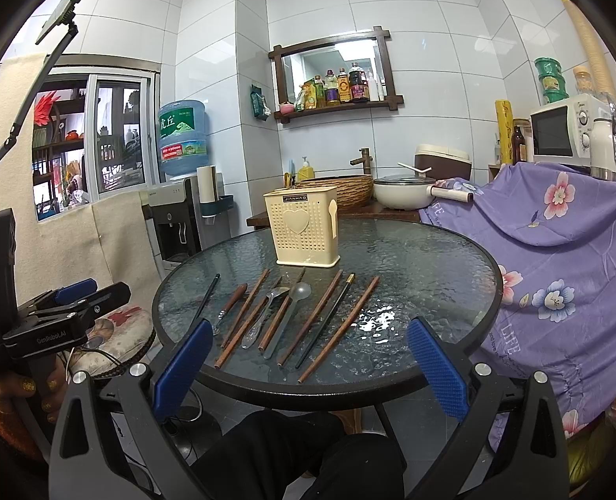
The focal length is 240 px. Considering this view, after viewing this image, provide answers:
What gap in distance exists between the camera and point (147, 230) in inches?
43.26

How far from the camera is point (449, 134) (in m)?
1.088

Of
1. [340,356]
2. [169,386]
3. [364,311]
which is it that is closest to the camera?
[169,386]

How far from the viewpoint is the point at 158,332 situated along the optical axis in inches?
12.05

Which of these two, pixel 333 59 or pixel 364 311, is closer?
pixel 364 311

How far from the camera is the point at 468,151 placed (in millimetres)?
1076

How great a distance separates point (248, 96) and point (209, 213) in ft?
2.229

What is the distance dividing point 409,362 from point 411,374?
20 mm

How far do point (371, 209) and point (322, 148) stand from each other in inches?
23.36

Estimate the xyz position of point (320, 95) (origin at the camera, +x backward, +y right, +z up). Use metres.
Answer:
(-1.190, 0.073, 0.894)

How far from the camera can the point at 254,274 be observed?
1.634 ft

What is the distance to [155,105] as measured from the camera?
40.48 inches

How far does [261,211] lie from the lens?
4.261 feet

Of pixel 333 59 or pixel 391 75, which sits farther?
pixel 333 59

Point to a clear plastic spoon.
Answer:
(289,313)

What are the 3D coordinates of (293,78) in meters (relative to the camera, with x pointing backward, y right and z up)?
(-1.277, -0.096, 1.108)

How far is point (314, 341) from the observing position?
0.915ft

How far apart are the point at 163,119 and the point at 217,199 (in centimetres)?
53.2
